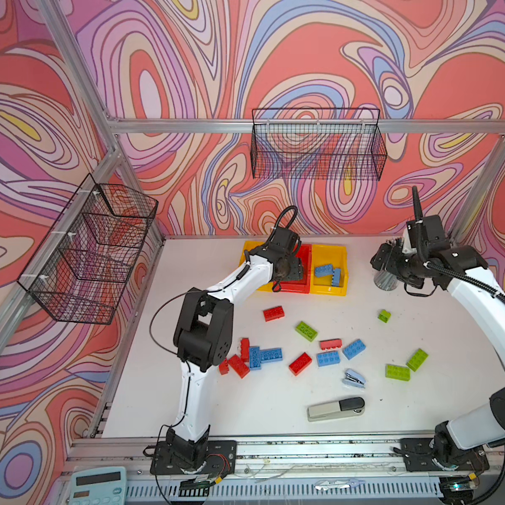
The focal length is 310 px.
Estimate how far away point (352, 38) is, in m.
0.80
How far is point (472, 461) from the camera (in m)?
0.73
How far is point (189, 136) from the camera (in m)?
0.98
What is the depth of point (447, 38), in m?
0.80
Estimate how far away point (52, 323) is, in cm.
71.9
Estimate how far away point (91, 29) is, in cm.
75.7
